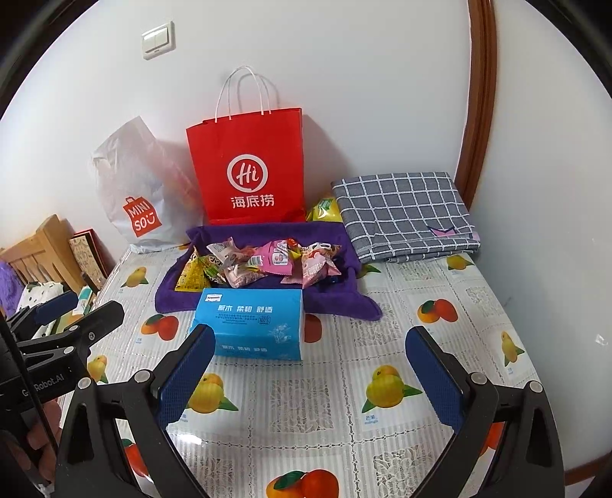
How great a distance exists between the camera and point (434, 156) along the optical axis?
0.542 m

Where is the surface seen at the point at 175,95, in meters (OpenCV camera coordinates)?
(-0.319, -0.390, 0.384)

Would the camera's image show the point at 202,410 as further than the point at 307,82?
No

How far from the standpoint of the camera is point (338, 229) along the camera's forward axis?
495 mm

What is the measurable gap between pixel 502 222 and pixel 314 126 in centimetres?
53.9

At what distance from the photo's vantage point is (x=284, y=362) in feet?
1.022

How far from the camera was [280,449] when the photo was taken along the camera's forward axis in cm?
21.5

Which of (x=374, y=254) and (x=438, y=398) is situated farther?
(x=374, y=254)

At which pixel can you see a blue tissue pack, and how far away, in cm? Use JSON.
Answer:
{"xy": [254, 326], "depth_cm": 29.0}

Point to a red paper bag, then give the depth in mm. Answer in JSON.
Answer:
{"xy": [249, 169], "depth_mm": 433}

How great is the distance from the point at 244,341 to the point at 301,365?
0.285ft

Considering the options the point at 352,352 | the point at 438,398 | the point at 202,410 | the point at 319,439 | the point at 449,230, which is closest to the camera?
the point at 438,398

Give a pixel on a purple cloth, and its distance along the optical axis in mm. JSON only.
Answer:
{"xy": [344, 303], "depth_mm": 357}

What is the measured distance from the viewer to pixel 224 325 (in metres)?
0.289

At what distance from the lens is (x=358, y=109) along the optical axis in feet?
1.518

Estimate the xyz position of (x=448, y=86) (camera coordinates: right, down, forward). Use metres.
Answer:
(0.353, -0.447, 0.404)

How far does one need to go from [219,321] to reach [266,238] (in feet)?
0.851

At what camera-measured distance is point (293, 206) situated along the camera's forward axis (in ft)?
1.636

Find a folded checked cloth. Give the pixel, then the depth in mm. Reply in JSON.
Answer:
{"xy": [406, 215], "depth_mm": 515}

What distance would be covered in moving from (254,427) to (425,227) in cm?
51.3

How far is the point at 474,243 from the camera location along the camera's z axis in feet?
1.550

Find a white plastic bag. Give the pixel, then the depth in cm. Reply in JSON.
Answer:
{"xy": [138, 192], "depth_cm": 38.6}
